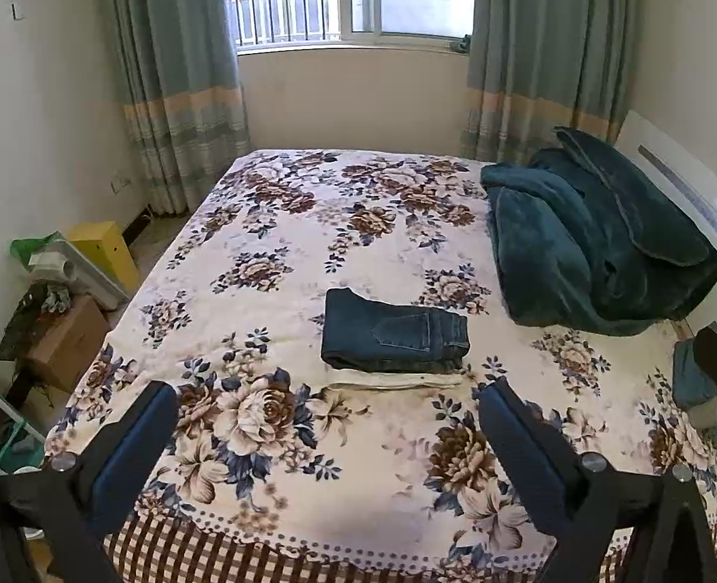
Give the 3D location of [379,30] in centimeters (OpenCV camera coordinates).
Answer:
(13.1, -123.9, 143.9)

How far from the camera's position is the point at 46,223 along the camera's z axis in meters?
1.218

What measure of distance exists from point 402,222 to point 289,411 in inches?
28.02

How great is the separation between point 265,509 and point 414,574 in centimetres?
28.0

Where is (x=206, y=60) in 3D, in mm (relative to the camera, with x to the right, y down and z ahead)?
(-723, -1133, 1427)

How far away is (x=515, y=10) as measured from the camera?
43.23 inches

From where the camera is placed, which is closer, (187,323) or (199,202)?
(187,323)

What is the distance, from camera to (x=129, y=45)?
1.271 metres

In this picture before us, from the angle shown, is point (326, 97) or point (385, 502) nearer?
point (385, 502)

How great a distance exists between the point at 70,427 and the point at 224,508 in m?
0.444

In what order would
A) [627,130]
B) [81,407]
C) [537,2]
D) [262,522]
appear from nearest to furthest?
[262,522], [81,407], [537,2], [627,130]

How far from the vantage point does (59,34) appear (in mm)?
932

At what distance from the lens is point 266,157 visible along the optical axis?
4.977 ft

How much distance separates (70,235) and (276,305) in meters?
1.294

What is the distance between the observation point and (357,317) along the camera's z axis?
30.82 inches

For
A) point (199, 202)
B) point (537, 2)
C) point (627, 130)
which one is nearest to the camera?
point (537, 2)

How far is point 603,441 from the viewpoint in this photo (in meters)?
0.635

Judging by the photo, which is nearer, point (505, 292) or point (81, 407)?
point (81, 407)

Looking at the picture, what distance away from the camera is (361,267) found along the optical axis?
1003mm

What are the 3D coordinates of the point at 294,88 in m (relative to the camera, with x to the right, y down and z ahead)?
(-0.295, -0.986, 1.579)

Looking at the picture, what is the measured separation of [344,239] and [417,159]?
24.94 inches

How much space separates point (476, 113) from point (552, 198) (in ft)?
2.474

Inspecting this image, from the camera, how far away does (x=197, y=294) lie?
0.926 m
